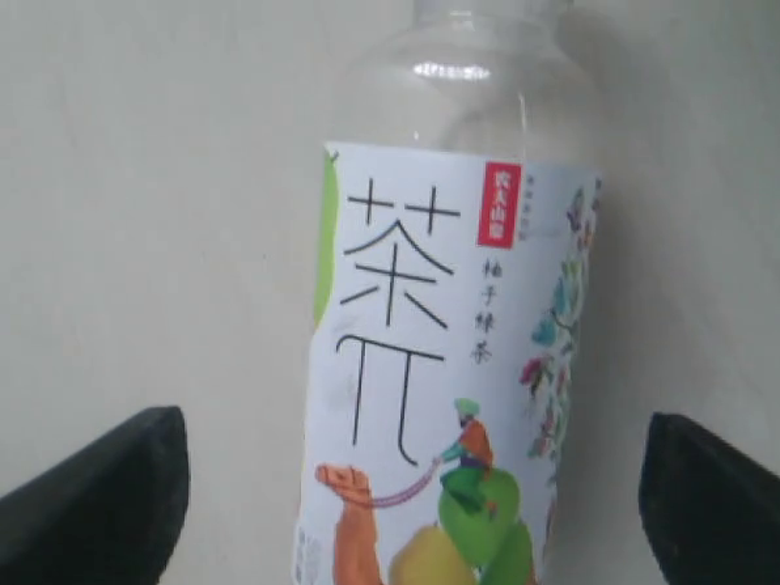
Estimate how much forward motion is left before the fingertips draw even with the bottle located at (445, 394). 1.7 centimetres
